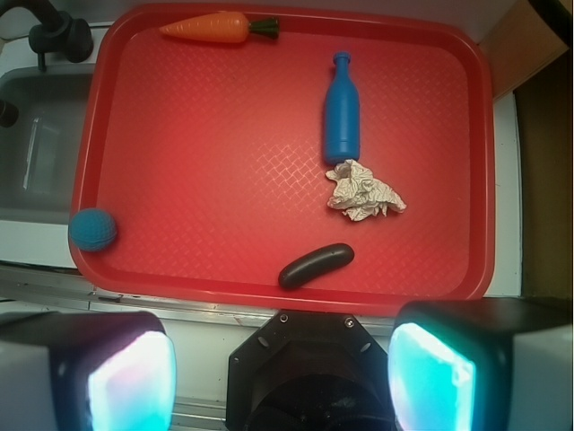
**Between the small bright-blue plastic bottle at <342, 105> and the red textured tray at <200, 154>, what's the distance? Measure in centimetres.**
15.0 centimetres

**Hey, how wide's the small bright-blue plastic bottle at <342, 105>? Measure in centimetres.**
3.2 centimetres

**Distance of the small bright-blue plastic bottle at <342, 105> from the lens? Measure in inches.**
11.2 inches

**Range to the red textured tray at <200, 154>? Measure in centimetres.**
30.5 centimetres

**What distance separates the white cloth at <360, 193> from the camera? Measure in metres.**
0.281 metres

